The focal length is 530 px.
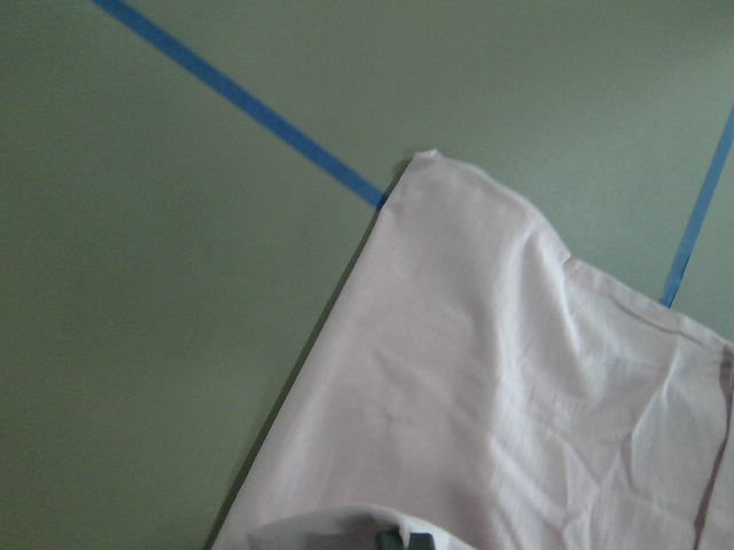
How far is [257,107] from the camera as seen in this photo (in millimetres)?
274

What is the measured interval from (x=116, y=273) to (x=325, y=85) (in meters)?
0.144

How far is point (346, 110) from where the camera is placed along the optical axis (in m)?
0.287

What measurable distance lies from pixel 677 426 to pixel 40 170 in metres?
0.357

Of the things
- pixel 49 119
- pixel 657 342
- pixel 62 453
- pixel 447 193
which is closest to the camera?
pixel 62 453

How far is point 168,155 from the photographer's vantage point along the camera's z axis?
25.6cm

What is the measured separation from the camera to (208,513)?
22.9 cm

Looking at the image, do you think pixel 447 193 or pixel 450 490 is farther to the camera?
pixel 447 193

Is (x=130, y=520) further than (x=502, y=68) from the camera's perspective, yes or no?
No

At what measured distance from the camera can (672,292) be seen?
1.064ft

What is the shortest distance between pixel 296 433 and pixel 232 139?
0.147 metres

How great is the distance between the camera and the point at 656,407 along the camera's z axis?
0.303 metres

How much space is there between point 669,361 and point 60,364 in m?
0.319

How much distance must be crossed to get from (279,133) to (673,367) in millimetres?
261

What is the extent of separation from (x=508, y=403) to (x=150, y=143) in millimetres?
221

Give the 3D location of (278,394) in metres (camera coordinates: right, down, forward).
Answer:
(-0.041, 0.054, 0.247)

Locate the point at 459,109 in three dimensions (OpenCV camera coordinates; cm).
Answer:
(5.3, -9.7, 30.7)

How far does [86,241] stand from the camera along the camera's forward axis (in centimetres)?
23.9

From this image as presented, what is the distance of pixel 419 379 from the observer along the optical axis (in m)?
0.266

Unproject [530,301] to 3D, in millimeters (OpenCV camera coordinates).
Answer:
(89, 13, 293)

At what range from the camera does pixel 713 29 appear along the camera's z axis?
1.253 feet

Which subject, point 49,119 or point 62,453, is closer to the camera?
point 62,453

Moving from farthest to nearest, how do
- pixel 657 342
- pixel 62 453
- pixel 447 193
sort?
pixel 657 342 → pixel 447 193 → pixel 62 453
